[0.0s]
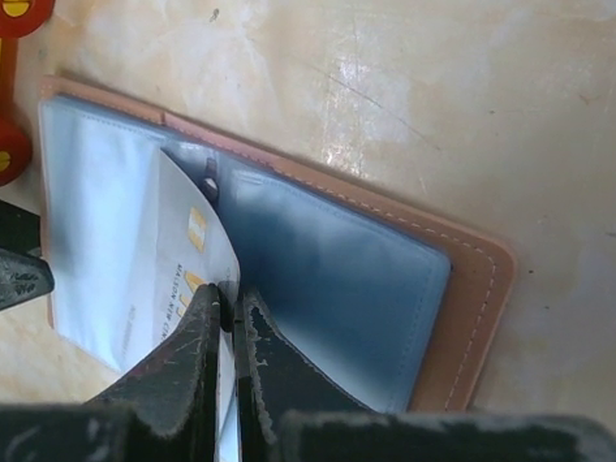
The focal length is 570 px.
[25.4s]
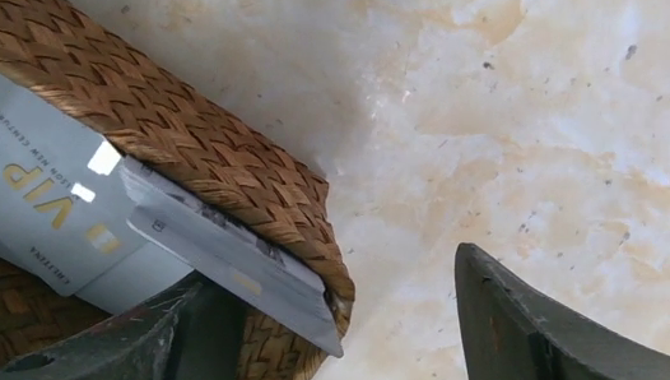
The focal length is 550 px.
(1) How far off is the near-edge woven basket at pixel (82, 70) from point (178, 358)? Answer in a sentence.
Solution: Going straight from point (178, 358) to the near-edge woven basket at pixel (82, 70) covers 3.1 in.
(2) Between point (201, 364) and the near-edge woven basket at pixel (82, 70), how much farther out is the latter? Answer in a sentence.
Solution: The additional distance from the camera to the near-edge woven basket at pixel (82, 70), beyond point (201, 364), is 1.3 in.
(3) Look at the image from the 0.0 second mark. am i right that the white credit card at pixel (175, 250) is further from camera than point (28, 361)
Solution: no
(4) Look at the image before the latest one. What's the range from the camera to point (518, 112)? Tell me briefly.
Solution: The distance between the lens and point (518, 112) is 4.1 in.
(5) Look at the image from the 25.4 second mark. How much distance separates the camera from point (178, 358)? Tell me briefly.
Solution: Along the camera's viewing axis, point (178, 358) is 3.5 in out.
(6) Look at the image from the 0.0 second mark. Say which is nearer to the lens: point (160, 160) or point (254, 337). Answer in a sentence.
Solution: Between point (160, 160) and point (254, 337), the one more in the foreground is point (254, 337).
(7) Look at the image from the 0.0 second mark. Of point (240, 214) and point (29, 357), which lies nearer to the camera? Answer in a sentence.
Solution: Of point (240, 214) and point (29, 357), the camera is closer to point (240, 214).
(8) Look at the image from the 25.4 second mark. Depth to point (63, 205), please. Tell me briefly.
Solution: Point (63, 205) is at a depth of 7.9 in.
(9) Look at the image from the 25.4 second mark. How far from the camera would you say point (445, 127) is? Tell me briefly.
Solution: The camera sees point (445, 127) at a depth of 8.4 in.
